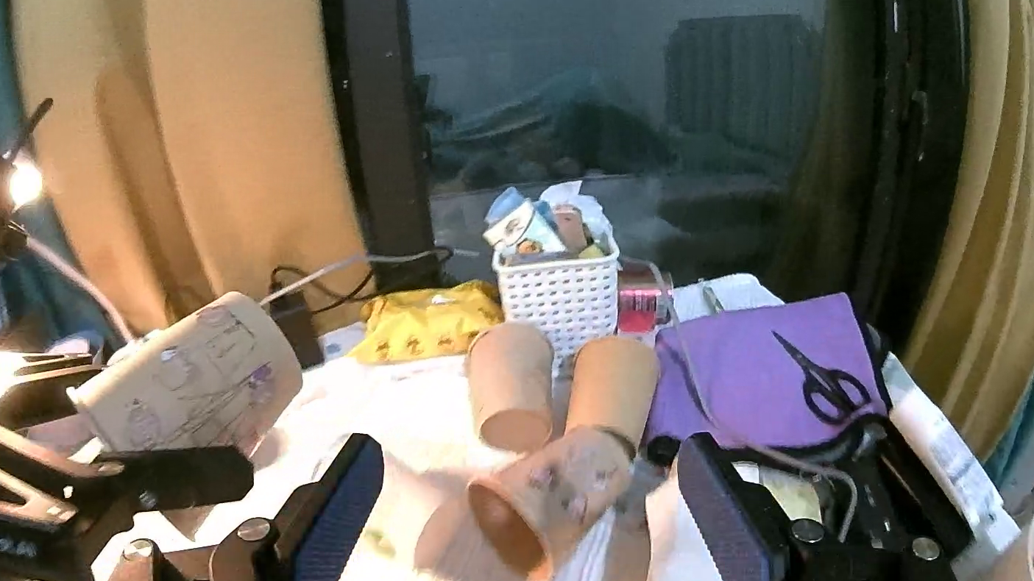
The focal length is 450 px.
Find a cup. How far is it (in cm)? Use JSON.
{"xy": [509, 359], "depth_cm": 34.2}
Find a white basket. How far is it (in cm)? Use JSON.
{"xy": [571, 299], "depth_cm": 36.6}
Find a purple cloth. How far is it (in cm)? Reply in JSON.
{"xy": [747, 376], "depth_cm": 33.2}
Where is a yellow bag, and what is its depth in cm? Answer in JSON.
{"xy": [432, 322], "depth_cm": 39.7}
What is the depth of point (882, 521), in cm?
19.9
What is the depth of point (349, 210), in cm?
39.7
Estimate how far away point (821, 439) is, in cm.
26.9
